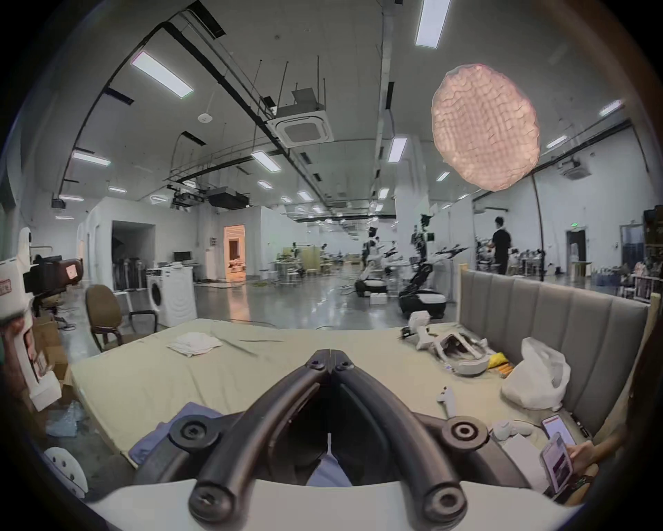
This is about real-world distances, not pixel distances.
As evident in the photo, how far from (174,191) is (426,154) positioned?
385.24 inches

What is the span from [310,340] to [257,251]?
22.384 feet

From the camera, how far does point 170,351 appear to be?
28.91 inches

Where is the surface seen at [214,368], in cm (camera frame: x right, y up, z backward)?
(-50.1, -43.9, -67.0)

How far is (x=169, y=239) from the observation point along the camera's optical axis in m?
5.577

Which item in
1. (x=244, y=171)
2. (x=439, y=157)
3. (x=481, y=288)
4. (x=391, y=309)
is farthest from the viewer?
(x=244, y=171)

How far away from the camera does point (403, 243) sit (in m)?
5.740

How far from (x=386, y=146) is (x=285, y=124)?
4639 millimetres

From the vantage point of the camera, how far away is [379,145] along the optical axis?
489.8cm

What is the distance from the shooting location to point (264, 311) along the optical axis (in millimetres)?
3361

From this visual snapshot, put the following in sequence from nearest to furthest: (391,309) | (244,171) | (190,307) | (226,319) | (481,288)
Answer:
(481,288), (190,307), (226,319), (391,309), (244,171)

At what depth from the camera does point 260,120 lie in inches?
116.18

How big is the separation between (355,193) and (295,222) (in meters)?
2.926

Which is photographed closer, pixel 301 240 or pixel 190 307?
pixel 190 307

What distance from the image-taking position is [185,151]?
17.215 ft

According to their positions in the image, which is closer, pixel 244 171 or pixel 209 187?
pixel 209 187

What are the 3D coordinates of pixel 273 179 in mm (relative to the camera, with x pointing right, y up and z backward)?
(-2388, 3532, -7370)

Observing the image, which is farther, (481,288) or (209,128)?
(209,128)

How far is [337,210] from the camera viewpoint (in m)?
8.264

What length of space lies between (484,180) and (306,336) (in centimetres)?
154.0

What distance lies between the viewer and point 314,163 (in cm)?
763.7

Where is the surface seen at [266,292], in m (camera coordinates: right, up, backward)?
(-1.762, -0.730, -5.052)

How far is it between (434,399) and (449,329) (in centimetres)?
64.3
